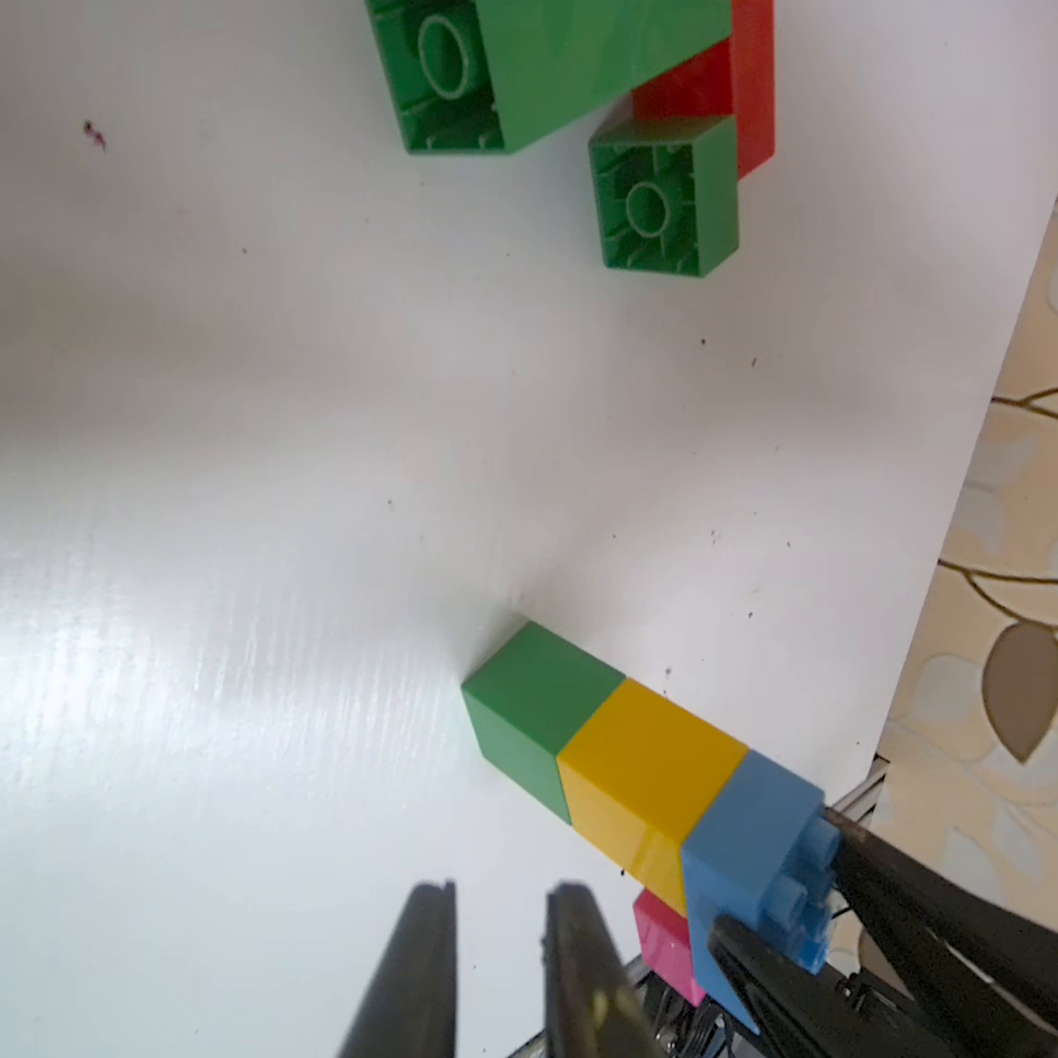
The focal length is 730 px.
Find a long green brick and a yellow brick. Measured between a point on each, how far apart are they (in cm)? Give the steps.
Long green brick: pixel (546, 10), depth ~ 12.9 cm
Yellow brick: pixel (649, 763), depth ~ 18.3 cm
Gap in the image plane ~ 14.5 cm
Depth gap = 18.3 - 12.9 = 5.4 cm
Straight-line distance = sqrt(gap in the image plane**2 + depth gap**2) = sqrt(14.5**2 + 5.4**2) = 15.5 cm
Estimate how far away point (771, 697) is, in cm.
39.7
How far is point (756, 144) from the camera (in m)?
0.188
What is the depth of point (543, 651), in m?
0.215
